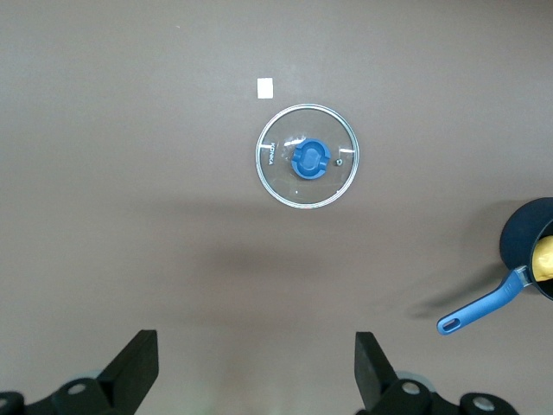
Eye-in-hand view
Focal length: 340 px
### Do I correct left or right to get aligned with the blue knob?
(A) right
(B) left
A

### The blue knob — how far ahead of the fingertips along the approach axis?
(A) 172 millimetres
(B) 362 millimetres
B

